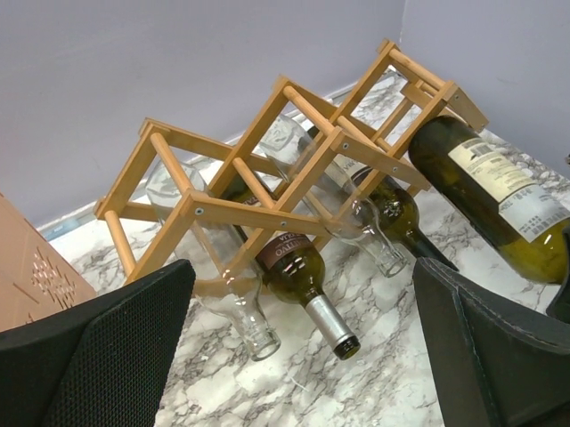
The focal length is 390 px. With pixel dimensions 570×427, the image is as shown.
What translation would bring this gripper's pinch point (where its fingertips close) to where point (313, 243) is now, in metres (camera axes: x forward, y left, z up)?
(0.324, -0.029, -0.016)

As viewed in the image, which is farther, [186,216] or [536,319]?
[186,216]

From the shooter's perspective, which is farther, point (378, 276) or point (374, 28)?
point (374, 28)

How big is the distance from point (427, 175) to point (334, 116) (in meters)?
0.146

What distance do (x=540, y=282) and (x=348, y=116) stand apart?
305 millimetres

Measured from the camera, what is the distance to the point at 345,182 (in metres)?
0.429

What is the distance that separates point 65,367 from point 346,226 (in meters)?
0.346

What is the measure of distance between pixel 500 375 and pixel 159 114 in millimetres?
637

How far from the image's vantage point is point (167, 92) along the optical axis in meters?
0.617

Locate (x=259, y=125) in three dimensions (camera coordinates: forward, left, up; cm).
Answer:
(46.5, 2.9, 10.4)

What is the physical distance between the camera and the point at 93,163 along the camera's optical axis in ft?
2.040

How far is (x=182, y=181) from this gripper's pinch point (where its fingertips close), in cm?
22.8

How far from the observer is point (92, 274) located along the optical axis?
57.3cm

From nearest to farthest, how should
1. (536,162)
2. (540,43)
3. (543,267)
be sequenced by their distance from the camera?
(543,267) → (540,43) → (536,162)

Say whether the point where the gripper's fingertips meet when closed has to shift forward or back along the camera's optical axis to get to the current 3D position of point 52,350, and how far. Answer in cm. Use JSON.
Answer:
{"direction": "back", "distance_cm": 7.5}

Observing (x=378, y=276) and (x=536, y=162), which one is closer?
(x=378, y=276)

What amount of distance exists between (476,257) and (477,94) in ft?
1.269

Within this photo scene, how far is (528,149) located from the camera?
709 mm

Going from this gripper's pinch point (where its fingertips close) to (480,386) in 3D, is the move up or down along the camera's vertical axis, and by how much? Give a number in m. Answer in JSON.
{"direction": "down", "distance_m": 0.021}

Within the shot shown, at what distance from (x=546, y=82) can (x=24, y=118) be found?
31.43 inches

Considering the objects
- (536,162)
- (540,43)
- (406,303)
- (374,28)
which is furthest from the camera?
(374,28)

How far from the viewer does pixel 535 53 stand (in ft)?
2.028

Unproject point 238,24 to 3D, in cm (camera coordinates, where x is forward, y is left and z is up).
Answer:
(61.2, 7.2, 29.5)

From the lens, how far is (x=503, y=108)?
2.353 feet

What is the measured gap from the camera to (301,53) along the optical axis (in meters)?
0.719

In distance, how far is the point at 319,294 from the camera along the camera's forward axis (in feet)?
1.385

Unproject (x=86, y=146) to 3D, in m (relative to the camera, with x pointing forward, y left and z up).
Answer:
(0.599, 0.292, 0.099)
